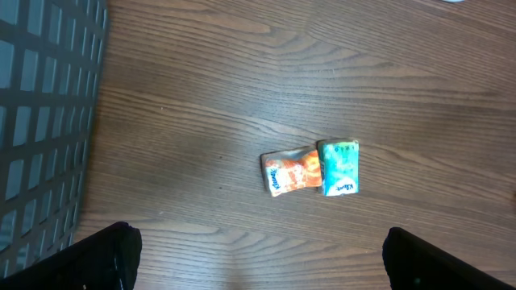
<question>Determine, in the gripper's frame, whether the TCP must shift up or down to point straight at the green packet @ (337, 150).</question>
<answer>Down.</answer>
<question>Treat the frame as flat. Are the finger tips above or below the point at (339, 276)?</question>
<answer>Above.</answer>
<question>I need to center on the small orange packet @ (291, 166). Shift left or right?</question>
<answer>Right.</answer>
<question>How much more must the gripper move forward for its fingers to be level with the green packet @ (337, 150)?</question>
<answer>24.1 cm.</answer>
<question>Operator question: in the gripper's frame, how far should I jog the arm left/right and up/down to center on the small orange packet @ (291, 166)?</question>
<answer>4.2 cm to the right, then 10.2 cm down.</answer>
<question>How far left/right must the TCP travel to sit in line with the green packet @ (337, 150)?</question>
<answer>10.4 cm to the right.</answer>
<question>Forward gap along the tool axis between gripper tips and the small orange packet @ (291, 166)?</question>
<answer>22.4 cm.</answer>
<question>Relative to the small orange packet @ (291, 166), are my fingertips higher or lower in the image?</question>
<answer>Lower.</answer>
